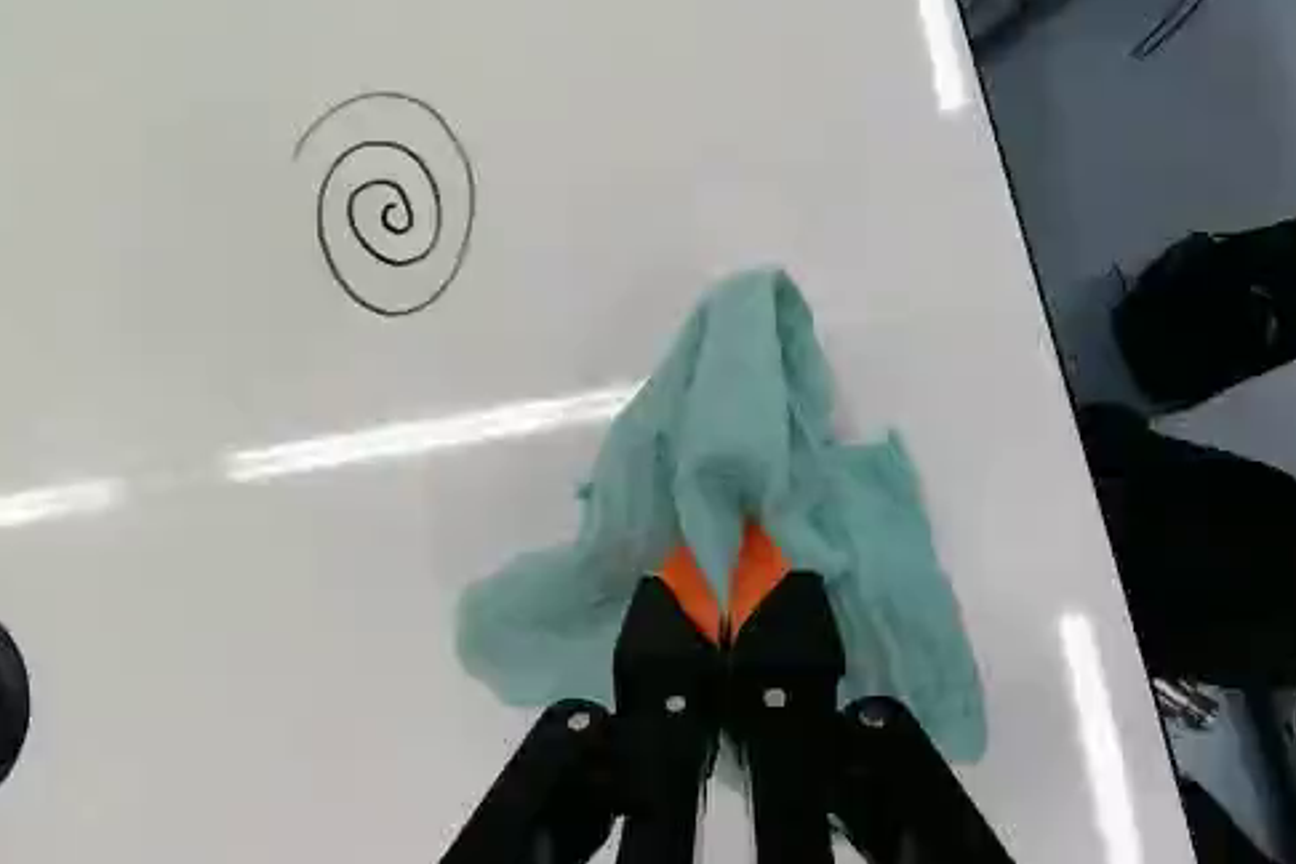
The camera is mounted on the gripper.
<question>What gripper opening do I need for the drawn spiral (cm)? Round it. Digits only.</question>
<answer>7</answer>
<question>How far does the camera sit from the towel (cm)? Round it. Digits only.</question>
<answer>19</answer>
<question>From where this photo was taken, how far away is the drawn spiral (cm)? Round it. Digits only.</question>
<answer>28</answer>
